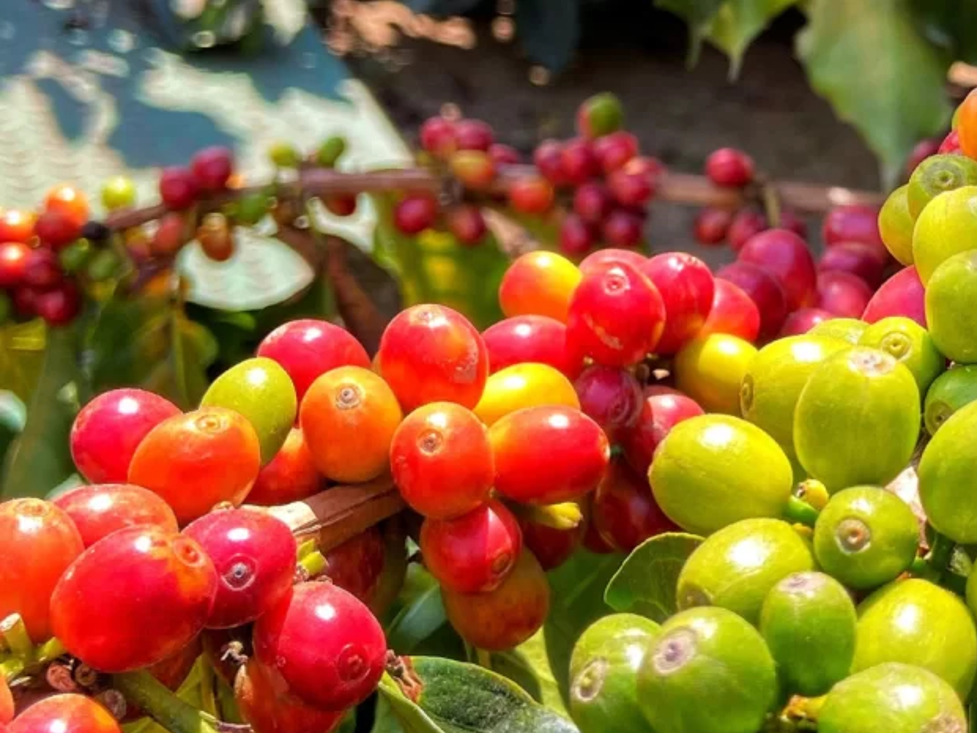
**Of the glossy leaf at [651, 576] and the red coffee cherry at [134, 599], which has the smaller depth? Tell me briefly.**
Closer: the red coffee cherry

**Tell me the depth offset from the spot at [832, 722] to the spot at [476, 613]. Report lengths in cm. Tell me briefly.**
6 centimeters, approximately.

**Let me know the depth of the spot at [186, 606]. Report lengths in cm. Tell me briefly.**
It's 21 centimeters away.

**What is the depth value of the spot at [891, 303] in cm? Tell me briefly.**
Somewhere near 25 centimeters.

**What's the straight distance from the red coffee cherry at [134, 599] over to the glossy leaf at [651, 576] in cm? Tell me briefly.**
approx 6 centimeters

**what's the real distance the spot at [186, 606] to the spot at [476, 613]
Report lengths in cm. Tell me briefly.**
The distance is about 6 centimeters.

